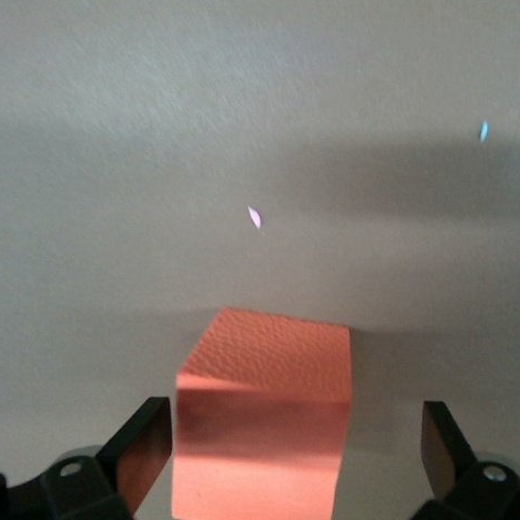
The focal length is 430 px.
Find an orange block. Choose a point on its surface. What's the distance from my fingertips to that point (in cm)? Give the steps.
Where the fingertips would meet: pixel (297, 421), depth ≈ 16.4 cm
Orange block: pixel (262, 422), depth ≈ 14.5 cm
Forward = object depth − fingertip depth = 14.5 − 16.4 = -1.9 cm
Right of the fingertips ≈ -1.1 cm
Down from the fingertips ≈ -0.7 cm
Distance = √(forward² + right² + down²) = √((-1.9)² + (-1.1)² + (-0.7)²) = 2.3 cm
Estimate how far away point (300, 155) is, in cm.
17.7
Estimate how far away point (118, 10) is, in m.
0.164
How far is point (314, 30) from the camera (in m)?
0.163
